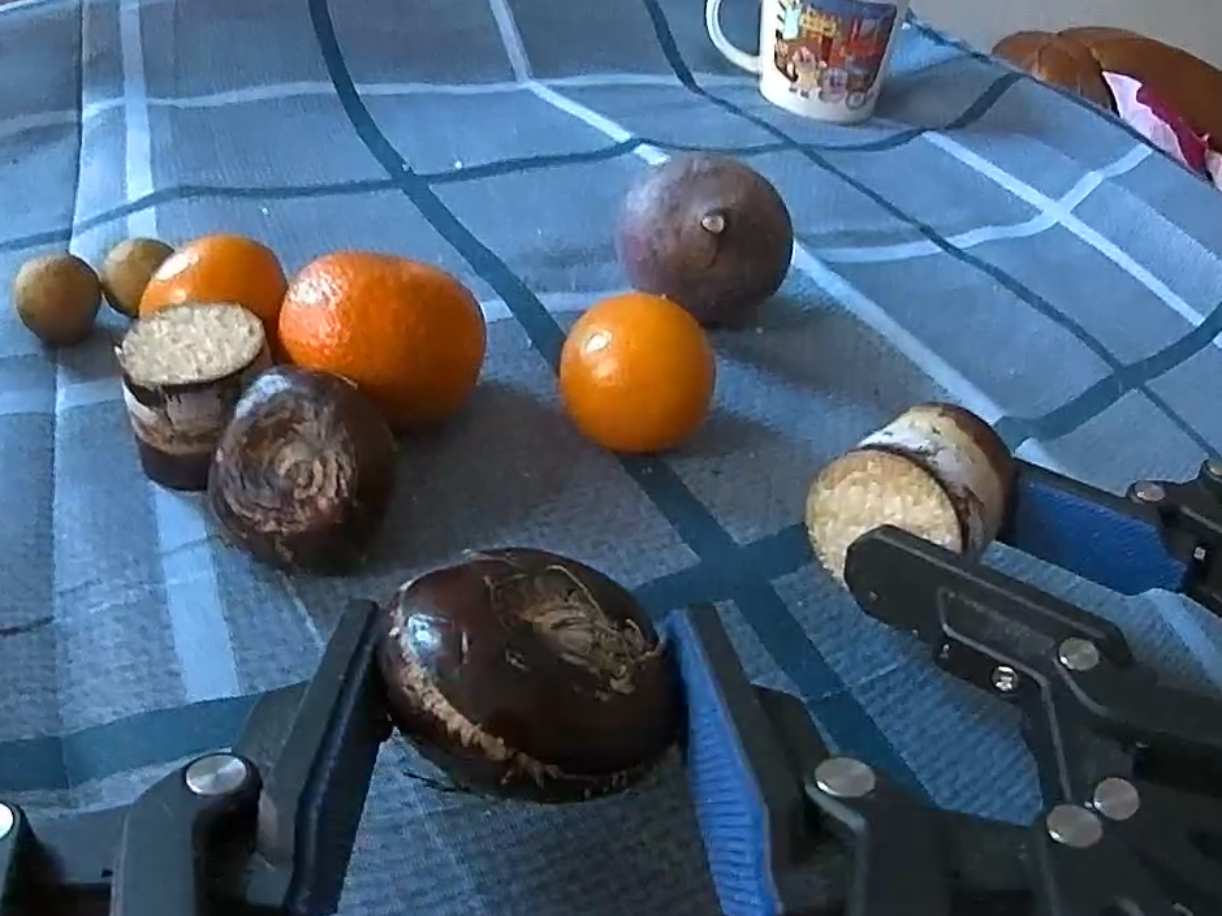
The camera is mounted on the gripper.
If this picture were rotated 90 degrees clockwise, which of the round purple-brown fruit seen at [525, 672] or the dark brown rounded fruit seen at [706, 232] would be further left?
(A) the round purple-brown fruit (B) the dark brown rounded fruit
A
With focus locked on the dark brown rounded fruit seen at [706, 232], does the round purple-brown fruit seen at [525, 672] sit in front of the focus or behind the focus?
(A) behind the focus (B) in front of the focus
B
